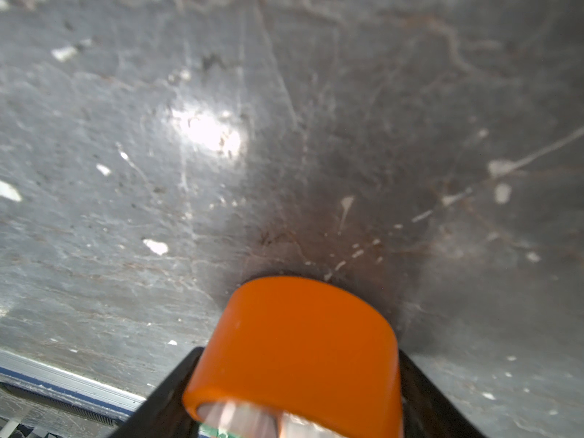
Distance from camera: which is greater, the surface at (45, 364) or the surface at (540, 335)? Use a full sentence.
Of the surface at (45, 364) and the surface at (540, 335), the camera is farther from the surface at (45, 364).
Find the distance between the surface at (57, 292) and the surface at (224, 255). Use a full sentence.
Between the surface at (57, 292) and the surface at (224, 255), the distance is 4.0 inches.
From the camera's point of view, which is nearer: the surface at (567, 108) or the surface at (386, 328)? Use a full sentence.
Of the surface at (386, 328) and the surface at (567, 108), the one nearer the lens is the surface at (567, 108).
